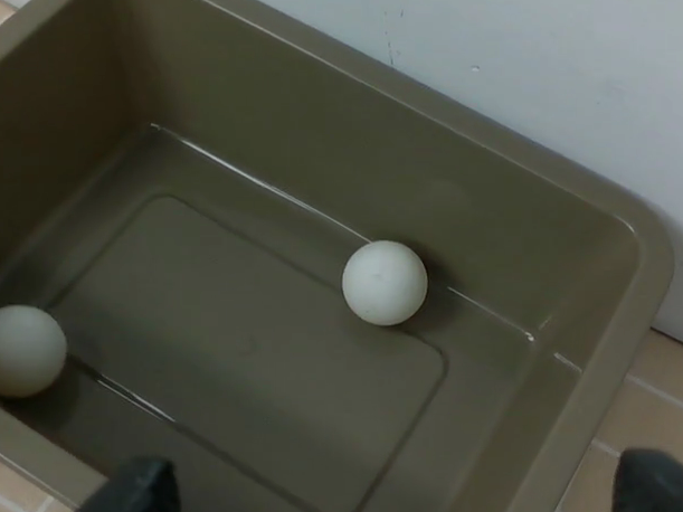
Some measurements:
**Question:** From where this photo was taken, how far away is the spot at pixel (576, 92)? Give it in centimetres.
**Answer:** ~42.3 centimetres

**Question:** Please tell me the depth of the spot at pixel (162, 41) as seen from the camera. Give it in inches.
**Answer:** ~20.2 inches

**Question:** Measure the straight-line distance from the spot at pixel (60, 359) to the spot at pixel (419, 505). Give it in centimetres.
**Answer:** ~17.5 centimetres

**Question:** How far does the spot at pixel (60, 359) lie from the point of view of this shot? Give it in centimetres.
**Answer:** ~46.3 centimetres

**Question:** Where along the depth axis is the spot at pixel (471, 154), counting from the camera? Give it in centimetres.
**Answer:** ~45.0 centimetres

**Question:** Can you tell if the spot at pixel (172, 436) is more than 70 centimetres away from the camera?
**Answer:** no

